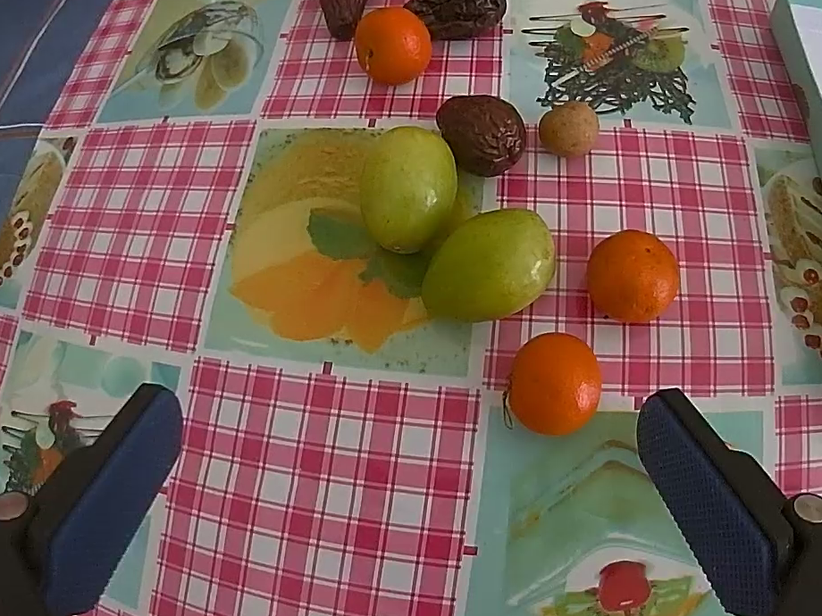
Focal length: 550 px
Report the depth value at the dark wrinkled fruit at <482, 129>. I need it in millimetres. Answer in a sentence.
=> The depth of the dark wrinkled fruit at <482, 129> is 218 mm.
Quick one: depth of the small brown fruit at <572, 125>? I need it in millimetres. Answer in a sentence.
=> The estimated depth of the small brown fruit at <572, 125> from the camera is 220 mm.
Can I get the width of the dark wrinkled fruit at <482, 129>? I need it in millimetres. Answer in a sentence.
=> The dark wrinkled fruit at <482, 129> is roughly 32 mm across.
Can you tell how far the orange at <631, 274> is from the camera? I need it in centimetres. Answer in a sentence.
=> The z-distance from the camera to the orange at <631, 274> is 18.2 cm.
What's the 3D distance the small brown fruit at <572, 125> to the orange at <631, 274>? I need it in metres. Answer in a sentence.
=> Between the small brown fruit at <572, 125> and the orange at <631, 274>, the distance is 0.071 m.
